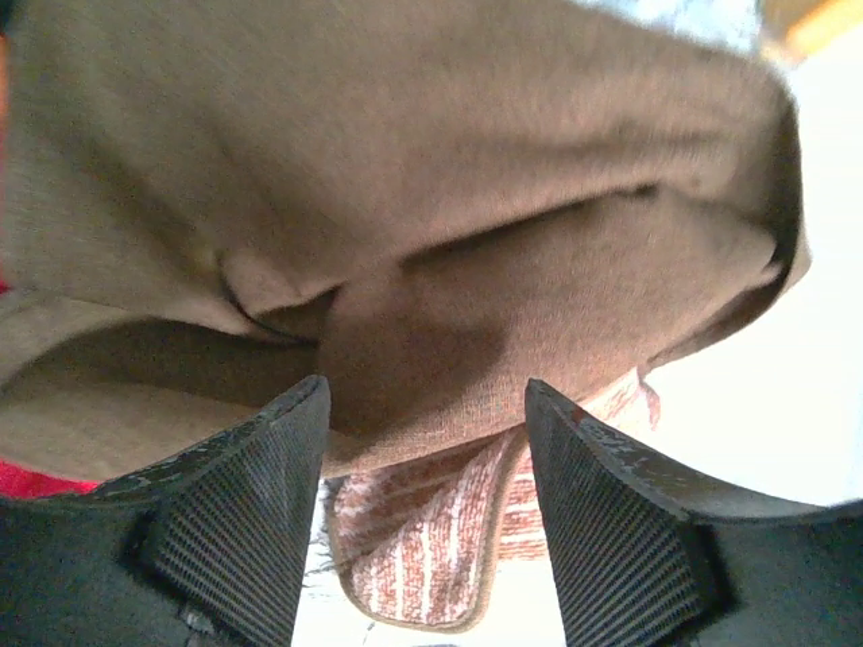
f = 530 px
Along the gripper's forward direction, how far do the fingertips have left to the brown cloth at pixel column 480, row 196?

10.8 cm

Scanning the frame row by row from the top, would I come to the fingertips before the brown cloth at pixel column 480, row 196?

no

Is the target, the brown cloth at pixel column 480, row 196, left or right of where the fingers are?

right

